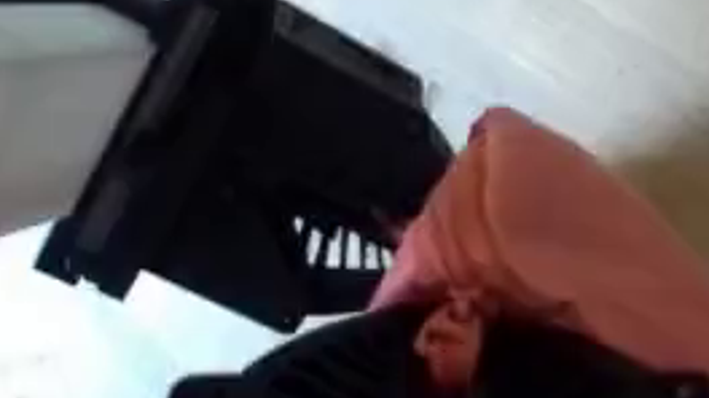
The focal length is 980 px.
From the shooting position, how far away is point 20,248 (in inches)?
21.67

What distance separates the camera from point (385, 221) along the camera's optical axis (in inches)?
11.03

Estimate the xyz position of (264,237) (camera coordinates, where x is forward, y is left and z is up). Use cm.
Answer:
(27.4, 2.4, -1.1)

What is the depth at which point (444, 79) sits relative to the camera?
1.347ft

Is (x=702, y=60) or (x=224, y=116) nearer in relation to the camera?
(x=224, y=116)

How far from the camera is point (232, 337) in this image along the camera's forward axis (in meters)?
0.453

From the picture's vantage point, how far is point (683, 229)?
1.119ft

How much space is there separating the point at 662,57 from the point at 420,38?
108 millimetres

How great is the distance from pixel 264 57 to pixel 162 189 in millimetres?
43

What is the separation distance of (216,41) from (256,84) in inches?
0.69

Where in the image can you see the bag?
(643, 297)

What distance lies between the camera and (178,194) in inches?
10.21

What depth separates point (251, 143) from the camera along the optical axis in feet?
0.864

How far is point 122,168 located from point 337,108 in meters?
0.057

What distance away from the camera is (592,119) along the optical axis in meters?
0.369

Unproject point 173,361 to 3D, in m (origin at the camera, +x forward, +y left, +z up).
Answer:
(0.473, 0.085, -0.078)
